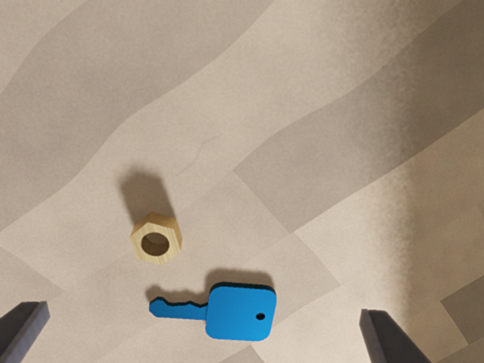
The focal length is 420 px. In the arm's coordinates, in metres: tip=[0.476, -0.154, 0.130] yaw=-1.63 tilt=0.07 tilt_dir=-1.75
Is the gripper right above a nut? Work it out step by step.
Nut: at (152, 248)
Going straight down, the gripper lands at: (212, 203)
Offset right in the image ≈ -0.022 m
Offset up in the image ≈ -0.016 m
Image right, in the arm's axes = (cos(yaw), sin(yaw)) = (cos(-1.63), sin(-1.63)) = (-0.059, -0.998)
Image up, in the arm's axes = (-sin(yaw), cos(yaw)) = (0.998, -0.059)
Move = offset right × image right + offset up × image up = -0.022 × (-0.059, -0.998) + (-0.016) × (0.998, -0.059) = (-0.015, 0.023) m
Goal = tip + move = (0.476, -0.154) + (-0.015, 0.023) = (0.461, -0.131) m
Length of the move = √((-0.015)² + 0.023²) = 0.027 m
Lined up (within 0.02 m)? 0.027 ≥ 0.02, so no
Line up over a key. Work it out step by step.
Key: at (227, 311)
Going straight down, the gripper lands at: (212, 203)
Offset right in the image ≈ 0.006 m
Offset up in the image ≈ -0.048 m
Image right, in the arm's axes = (cos(yaw), sin(yaw)) = (cos(-1.63), sin(-1.63)) = (-0.059, -0.998)
Image up, in the arm's axes = (-sin(yaw), cos(yaw)) = (0.998, -0.059)
Move = offset right × image right + offset up × image up = 0.006 × (-0.059, -0.998) + (-0.048) × (0.998, -0.059) = (-0.048, -0.003) m
Goal = tip + move = (0.476, -0.154) + (-0.048, -0.003) = (0.428, -0.157) m
Length of the move = √((-0.048)² + (-0.003)²) = 0.048 m
Lined up to begin with (within 0.02 m)? 0.048 ≥ 0.02, so no
